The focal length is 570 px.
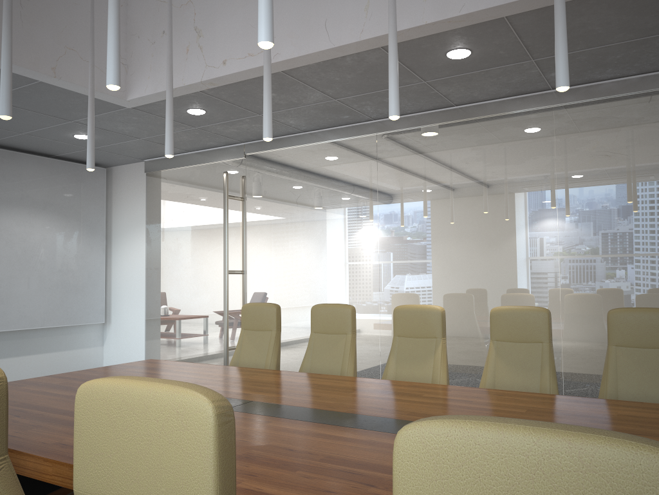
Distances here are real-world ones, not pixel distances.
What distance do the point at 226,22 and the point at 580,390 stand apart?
4843 mm

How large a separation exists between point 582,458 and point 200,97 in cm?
568

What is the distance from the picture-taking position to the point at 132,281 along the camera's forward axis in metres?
8.98

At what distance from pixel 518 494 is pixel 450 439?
0.38 ft

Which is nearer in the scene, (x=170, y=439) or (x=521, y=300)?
(x=170, y=439)

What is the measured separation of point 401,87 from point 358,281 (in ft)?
7.76

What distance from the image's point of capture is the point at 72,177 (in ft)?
28.5

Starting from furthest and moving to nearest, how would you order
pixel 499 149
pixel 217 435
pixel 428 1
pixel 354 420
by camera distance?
1. pixel 499 149
2. pixel 428 1
3. pixel 354 420
4. pixel 217 435

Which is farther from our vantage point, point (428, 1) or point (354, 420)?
point (428, 1)

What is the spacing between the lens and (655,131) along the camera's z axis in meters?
5.32

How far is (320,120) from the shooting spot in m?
6.77

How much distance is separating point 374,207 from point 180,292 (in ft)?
11.0

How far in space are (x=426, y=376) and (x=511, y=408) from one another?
4.25ft

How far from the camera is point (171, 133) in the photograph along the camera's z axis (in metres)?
4.63

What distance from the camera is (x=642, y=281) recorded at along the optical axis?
210 inches

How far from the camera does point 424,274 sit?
6435mm

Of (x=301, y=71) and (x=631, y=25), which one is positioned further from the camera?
(x=301, y=71)

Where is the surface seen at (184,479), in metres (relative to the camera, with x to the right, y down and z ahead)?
(-0.29, 0.46, 1.12)

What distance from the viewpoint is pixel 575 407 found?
3.17 m

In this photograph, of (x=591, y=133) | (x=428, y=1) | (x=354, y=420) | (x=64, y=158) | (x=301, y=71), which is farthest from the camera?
(x=64, y=158)

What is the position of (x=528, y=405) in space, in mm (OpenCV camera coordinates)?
(1121, 889, 3212)

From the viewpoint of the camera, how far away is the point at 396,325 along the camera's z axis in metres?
4.66

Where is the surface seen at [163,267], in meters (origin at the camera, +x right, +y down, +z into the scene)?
(-2.49, 0.30, 8.59)
